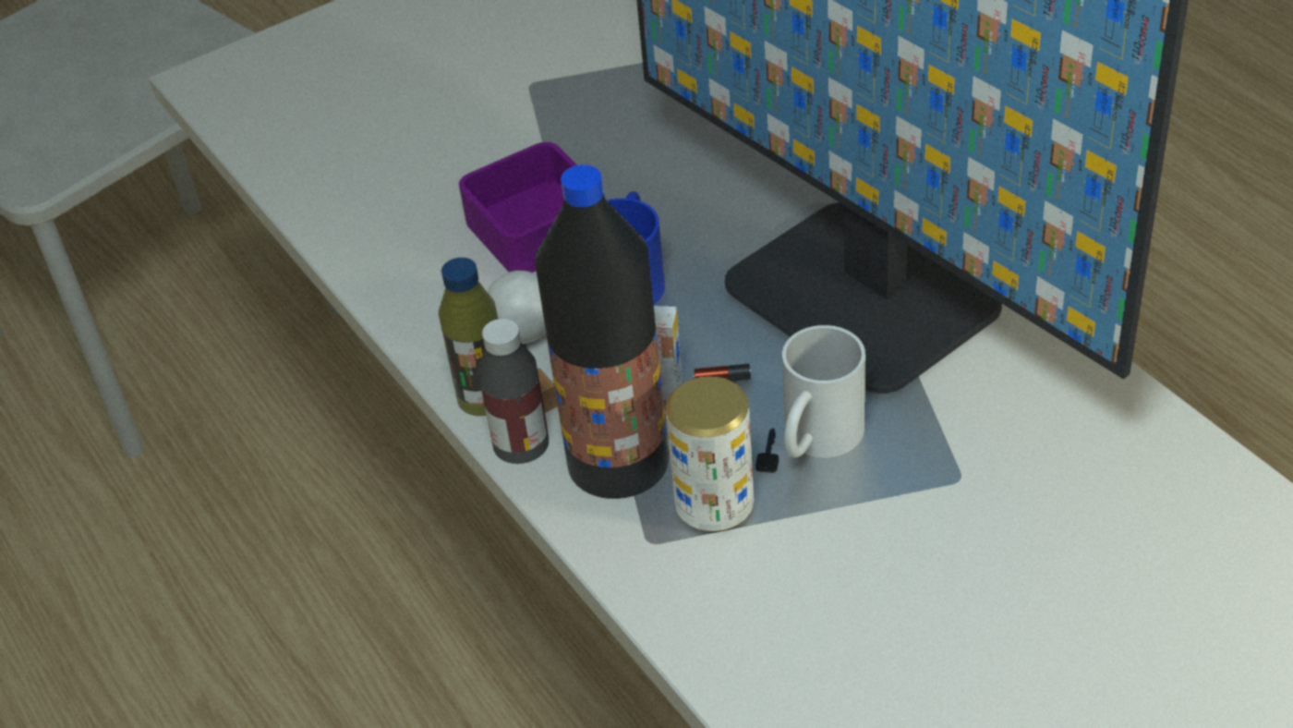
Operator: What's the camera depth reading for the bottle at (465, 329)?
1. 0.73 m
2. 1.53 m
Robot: 2. 1.53 m
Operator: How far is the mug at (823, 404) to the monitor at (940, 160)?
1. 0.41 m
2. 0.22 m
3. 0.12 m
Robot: 2. 0.22 m
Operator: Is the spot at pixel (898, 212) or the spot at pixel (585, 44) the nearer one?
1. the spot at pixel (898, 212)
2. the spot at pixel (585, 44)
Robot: 1. the spot at pixel (898, 212)
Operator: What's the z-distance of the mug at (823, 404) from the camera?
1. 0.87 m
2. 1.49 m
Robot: 2. 1.49 m
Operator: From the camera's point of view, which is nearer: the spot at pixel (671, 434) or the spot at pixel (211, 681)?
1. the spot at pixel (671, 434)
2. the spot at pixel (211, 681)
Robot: 1. the spot at pixel (671, 434)
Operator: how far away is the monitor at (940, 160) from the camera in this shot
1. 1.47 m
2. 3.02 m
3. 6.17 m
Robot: 1. 1.47 m
